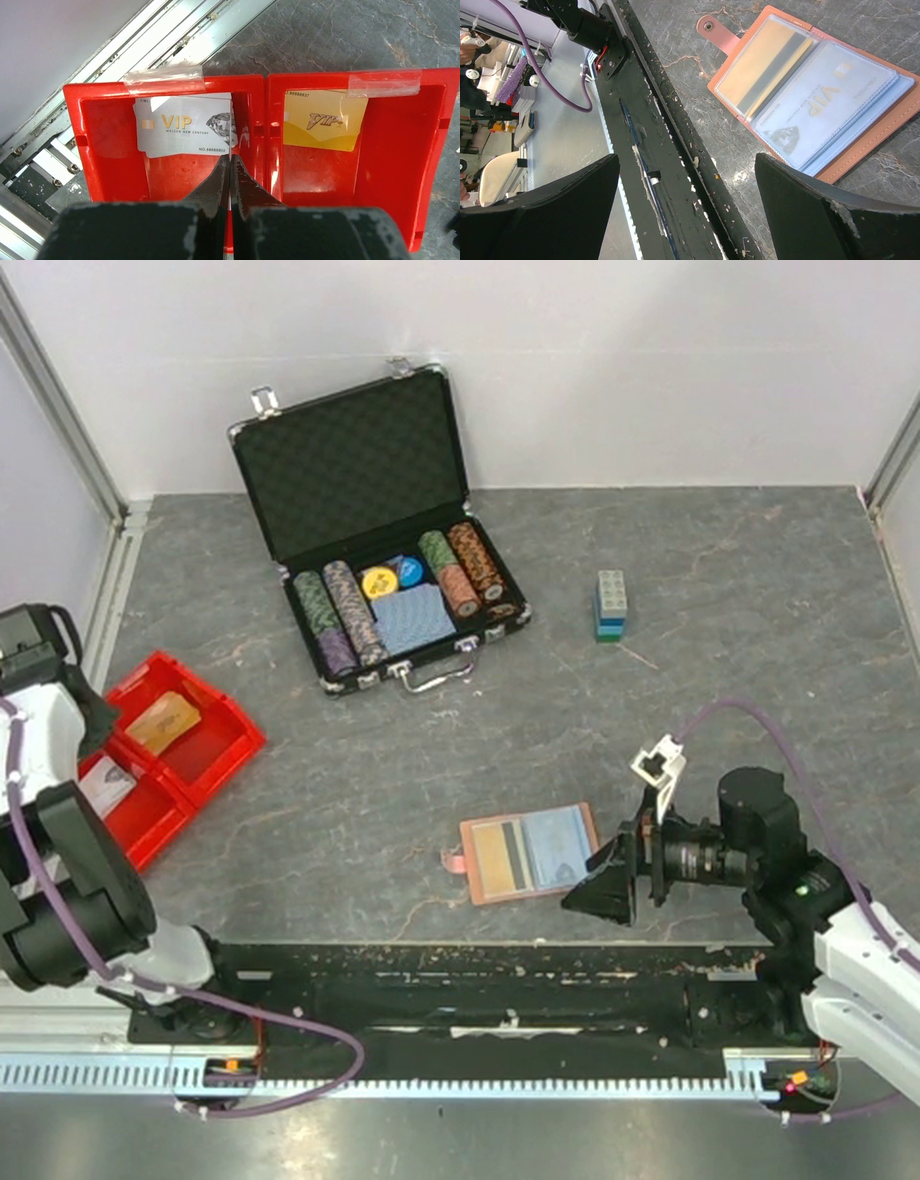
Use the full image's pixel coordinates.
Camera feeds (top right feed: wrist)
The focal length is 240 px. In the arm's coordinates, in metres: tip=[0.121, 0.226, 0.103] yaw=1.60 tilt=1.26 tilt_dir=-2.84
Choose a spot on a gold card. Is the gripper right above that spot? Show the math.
Gold card: pixel (763, 65)
Where the gripper would land: (753, 170)
Offset right in the image ≈ 0.025 m
Offset up in the image ≈ 0.096 m
Image right, in the arm's axes = (cos(yaw), sin(yaw)) = (cos(1.60), sin(1.60)) = (-0.029, 1.000)
Image up, in the arm's axes = (-sin(yaw), cos(yaw)) = (-1.000, -0.029)
Move = offset right × image right + offset up × image up = 0.025 × (-0.029, 1.000) + 0.096 × (-1.000, -0.029) = (-0.097, 0.022) m
New position = tip + move = (0.121, 0.226) + (-0.097, 0.022) = (0.024, 0.248) m
Length of the move = √((-0.097)² + 0.022²) = 0.099 m
Lined up (within 0.02 m)? 0.099 ≥ 0.02, so no
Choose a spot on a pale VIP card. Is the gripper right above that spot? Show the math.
Pale VIP card: pixel (829, 102)
Where the gripper would land: (753, 170)
Offset right in the image ≈ 0.072 m
Offset up in the image ≈ 0.045 m
Image right, in the arm's axes = (cos(yaw), sin(yaw)) = (cos(1.60), sin(1.60)) = (-0.029, 1.000)
Image up, in the arm's axes = (-sin(yaw), cos(yaw)) = (-1.000, -0.029)
Move = offset right × image right + offset up × image up = 0.072 × (-0.029, 1.000) + 0.045 × (-1.000, -0.029) = (-0.047, 0.071) m
New position = tip + move = (0.121, 0.226) + (-0.047, 0.071) = (0.074, 0.297) m
Length of the move = √((-0.047)² + 0.071²) = 0.085 m
Lined up (within 0.02 m)? 0.085 ≥ 0.02, so no
